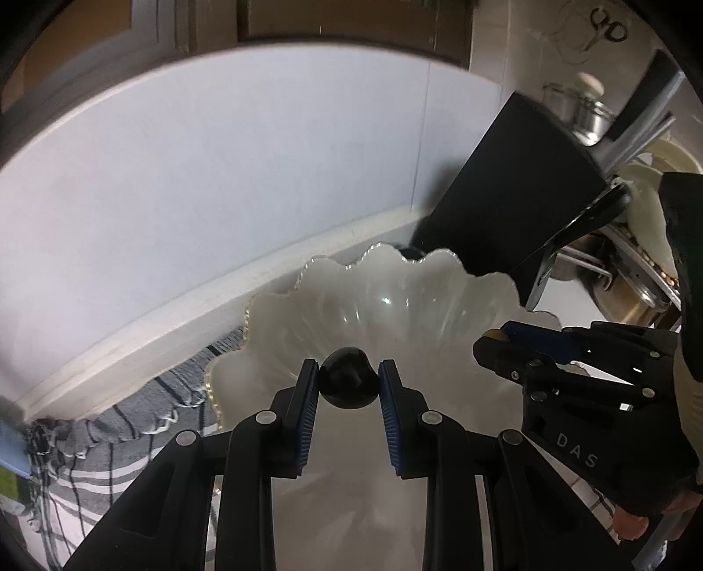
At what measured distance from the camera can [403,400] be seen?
90 mm

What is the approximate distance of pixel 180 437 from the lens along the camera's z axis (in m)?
0.06

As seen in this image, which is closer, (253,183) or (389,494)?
(389,494)

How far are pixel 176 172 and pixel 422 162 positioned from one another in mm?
270

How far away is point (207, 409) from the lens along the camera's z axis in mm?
202

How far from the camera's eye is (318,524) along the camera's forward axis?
13.6cm

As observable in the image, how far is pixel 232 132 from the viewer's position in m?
0.15

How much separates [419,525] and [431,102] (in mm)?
398

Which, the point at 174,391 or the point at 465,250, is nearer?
the point at 174,391

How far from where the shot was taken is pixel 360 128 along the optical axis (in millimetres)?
216

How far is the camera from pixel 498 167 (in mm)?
189

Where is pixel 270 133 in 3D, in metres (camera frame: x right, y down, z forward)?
(-0.060, -0.127, 0.173)

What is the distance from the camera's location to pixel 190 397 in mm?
206

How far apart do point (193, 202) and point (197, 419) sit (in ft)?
0.60

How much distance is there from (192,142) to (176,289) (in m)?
0.13

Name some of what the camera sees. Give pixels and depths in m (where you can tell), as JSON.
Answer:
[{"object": "white wall", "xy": [219, 175], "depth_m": 0.172}, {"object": "dark round plum", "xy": [349, 378], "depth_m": 0.115}, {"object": "white scalloped bowl", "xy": [395, 290], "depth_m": 0.248}, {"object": "checked cloth", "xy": [110, 443]}]

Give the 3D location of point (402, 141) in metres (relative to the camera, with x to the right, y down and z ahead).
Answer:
(0.058, -0.171, 0.254)

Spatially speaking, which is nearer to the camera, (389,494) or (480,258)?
(389,494)
